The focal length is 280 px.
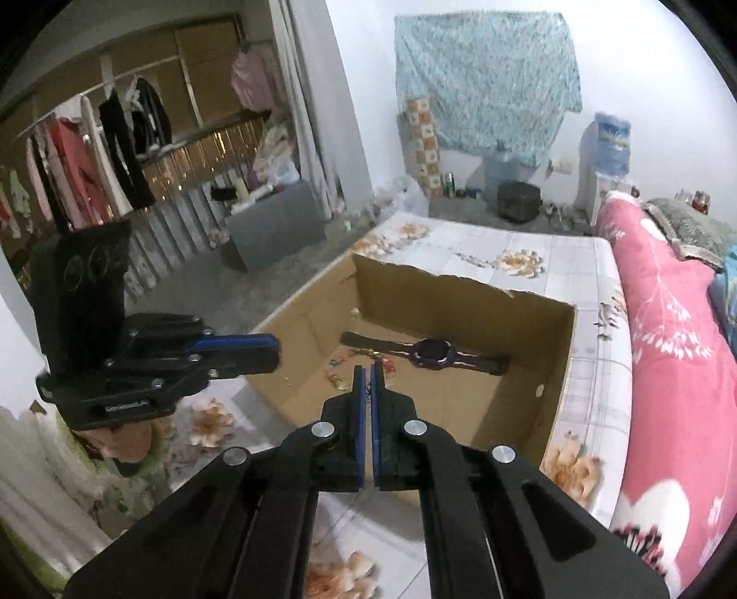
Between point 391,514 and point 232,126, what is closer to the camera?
point 391,514

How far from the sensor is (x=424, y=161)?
1.85 meters

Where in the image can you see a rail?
(90,90)

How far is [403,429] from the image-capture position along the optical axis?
8.0 centimetres

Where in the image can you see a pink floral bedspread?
(667, 346)

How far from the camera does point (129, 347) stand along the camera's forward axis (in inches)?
5.40

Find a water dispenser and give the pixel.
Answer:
(607, 152)

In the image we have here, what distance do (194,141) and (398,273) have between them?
2666 millimetres

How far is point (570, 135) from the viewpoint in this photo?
49.36 inches

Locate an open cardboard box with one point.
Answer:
(561,349)

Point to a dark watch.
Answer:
(435, 352)

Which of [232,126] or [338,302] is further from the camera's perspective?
[232,126]

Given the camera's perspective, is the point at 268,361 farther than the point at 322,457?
Yes

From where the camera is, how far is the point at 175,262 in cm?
212.3

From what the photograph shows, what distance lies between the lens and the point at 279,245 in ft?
5.46

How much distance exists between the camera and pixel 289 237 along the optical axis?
66.02 inches

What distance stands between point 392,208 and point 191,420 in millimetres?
1666

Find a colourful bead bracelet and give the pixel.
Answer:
(341,368)

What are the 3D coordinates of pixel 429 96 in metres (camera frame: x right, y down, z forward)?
(0.473, -1.526, 1.633)

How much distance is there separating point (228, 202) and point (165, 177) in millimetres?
999

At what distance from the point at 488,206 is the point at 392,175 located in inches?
29.24

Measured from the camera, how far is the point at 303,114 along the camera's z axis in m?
1.52

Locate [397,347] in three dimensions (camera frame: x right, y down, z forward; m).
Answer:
(0.044, 0.059, 0.385)
